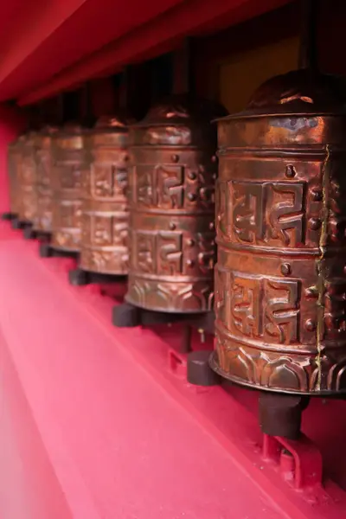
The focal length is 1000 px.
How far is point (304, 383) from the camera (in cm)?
120.5
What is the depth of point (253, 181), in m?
1.21
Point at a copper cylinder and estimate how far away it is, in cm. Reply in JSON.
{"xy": [174, 207], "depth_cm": 149.1}
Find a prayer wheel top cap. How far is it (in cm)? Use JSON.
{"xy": [181, 112], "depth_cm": 148.6}
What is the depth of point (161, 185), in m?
1.49
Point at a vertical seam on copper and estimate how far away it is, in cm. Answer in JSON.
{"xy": [321, 269], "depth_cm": 119.3}
